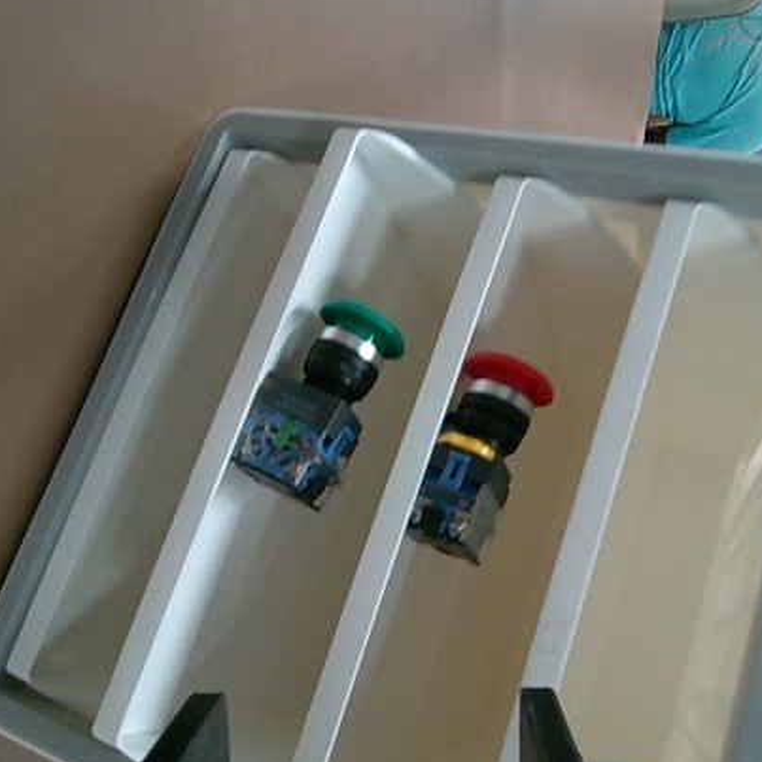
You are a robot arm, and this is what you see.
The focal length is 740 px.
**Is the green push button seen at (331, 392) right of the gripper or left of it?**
My answer: left.

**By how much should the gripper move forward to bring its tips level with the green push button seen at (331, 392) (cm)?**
Approx. 12.6 cm.

